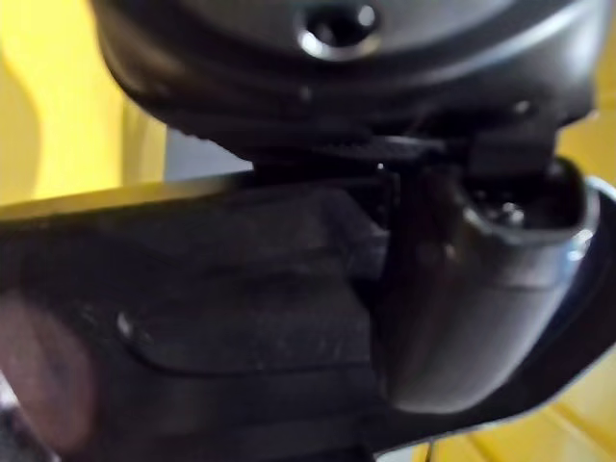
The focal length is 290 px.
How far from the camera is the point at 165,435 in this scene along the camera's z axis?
11.0 cm

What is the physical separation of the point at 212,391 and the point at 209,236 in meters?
0.06

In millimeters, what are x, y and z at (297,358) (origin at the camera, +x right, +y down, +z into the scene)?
(-8, 40, 102)

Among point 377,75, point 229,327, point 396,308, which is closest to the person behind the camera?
point 377,75

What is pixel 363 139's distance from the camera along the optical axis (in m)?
0.05

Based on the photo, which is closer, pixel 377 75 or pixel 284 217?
pixel 377 75

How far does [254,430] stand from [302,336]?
0.05m

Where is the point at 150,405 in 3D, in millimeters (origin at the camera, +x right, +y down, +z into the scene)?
(-61, 57, 102)

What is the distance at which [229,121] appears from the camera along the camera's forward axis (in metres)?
0.05

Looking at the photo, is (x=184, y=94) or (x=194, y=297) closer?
(x=184, y=94)

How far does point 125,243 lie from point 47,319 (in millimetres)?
35

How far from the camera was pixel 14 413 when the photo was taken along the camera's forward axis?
3.70 inches

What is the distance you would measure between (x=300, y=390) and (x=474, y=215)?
0.299ft

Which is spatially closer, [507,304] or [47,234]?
[507,304]

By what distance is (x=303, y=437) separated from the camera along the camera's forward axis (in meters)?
0.12

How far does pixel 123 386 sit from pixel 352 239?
0.300 feet

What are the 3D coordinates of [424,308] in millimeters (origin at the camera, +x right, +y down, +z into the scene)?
(22, 14, 62)

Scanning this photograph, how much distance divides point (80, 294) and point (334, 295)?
0.243ft

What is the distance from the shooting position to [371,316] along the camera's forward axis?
0.316ft

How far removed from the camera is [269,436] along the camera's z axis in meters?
0.12

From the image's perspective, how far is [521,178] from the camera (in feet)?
0.17

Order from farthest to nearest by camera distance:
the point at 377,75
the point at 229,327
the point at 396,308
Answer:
1. the point at 229,327
2. the point at 396,308
3. the point at 377,75

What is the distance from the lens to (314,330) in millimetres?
98
